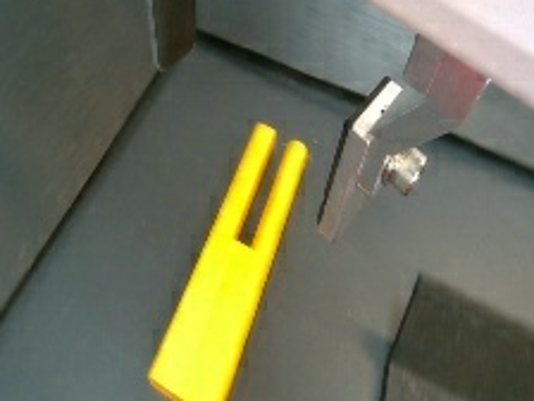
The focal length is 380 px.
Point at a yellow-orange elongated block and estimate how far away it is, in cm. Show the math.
Position in the image: (196, 364)
Opposite edges: (198, 261), (264, 283)
Size in pixels = sqrt((264 - 198)^2 + (283 - 261)^2) = 70 px
Physical size ≈ 3.9 cm
Depth = focal length * physical size / size in pixels = 380 * 3.9 / 70 = 21.2 cm
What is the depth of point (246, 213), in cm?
24.6
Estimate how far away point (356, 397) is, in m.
0.203
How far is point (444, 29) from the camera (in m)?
0.062
